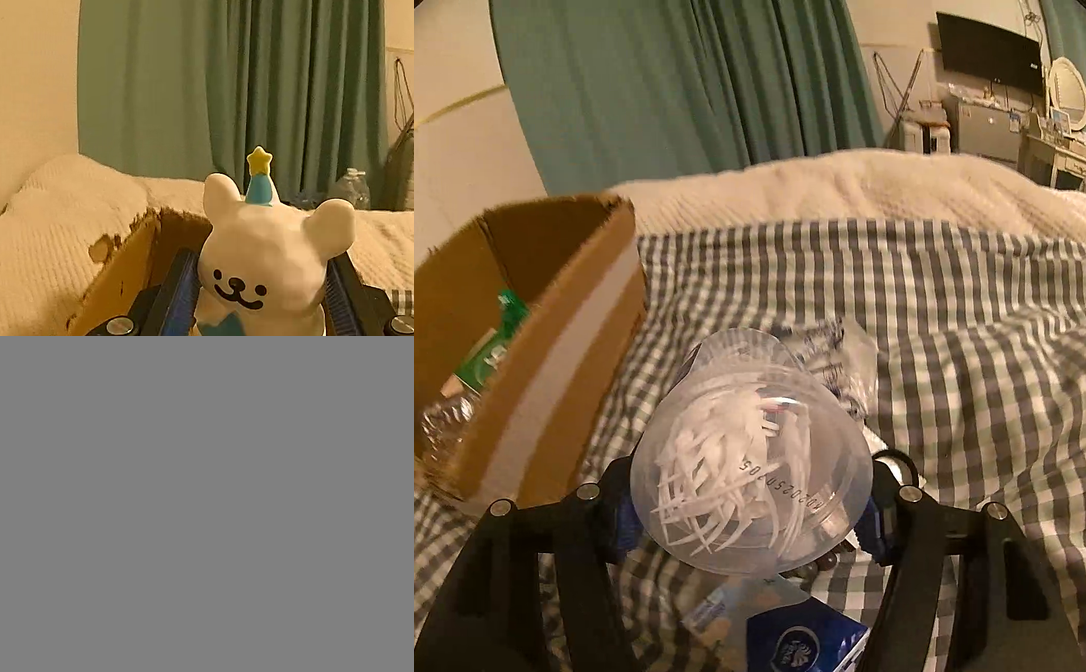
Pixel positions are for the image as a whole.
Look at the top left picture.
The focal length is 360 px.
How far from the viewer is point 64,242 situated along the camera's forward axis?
0.552 meters

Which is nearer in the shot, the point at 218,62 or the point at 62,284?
the point at 62,284

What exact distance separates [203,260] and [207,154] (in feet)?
6.059

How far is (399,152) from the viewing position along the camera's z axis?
6.631 feet

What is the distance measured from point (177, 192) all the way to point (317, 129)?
1764 millimetres

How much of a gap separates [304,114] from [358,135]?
39.0 centimetres

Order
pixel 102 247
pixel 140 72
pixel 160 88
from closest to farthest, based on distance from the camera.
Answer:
pixel 102 247 → pixel 140 72 → pixel 160 88

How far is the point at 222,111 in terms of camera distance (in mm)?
2062

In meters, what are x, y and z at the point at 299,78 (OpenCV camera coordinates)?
(0.601, -0.596, 2.289)

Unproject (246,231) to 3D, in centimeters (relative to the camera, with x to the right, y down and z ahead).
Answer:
(1.2, 1.9, 10.9)

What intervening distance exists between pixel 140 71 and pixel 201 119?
2.045 ft

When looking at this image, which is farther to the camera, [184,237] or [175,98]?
[175,98]

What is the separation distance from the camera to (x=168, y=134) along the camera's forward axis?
1551mm

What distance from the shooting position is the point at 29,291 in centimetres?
43.2

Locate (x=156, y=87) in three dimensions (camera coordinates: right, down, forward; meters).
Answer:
(-0.203, -0.318, 1.409)

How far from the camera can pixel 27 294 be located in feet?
1.403

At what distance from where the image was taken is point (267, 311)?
0.103 meters

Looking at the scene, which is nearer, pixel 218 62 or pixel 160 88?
pixel 160 88

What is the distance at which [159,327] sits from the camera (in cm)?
8.3

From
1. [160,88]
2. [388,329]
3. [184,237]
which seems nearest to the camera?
[388,329]

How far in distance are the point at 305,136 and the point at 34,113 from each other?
192.6 centimetres

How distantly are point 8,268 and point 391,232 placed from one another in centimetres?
62.8

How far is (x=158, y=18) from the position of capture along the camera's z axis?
1.317m
